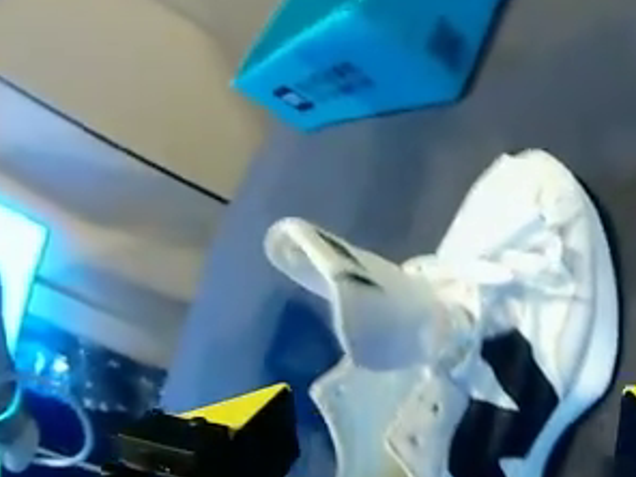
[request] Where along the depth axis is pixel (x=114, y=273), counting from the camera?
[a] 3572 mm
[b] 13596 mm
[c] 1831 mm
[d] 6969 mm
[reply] [c]
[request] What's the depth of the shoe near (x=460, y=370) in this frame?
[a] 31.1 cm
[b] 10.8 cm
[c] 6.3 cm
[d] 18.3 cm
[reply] [d]
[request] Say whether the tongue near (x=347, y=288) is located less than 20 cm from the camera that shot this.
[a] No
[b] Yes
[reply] [b]
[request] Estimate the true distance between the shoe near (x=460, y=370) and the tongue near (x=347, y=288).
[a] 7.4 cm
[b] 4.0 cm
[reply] [a]
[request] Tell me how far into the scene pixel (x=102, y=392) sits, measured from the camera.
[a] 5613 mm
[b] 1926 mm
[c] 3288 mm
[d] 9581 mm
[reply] [b]
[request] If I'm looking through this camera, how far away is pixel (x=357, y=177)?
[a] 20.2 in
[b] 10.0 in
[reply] [a]
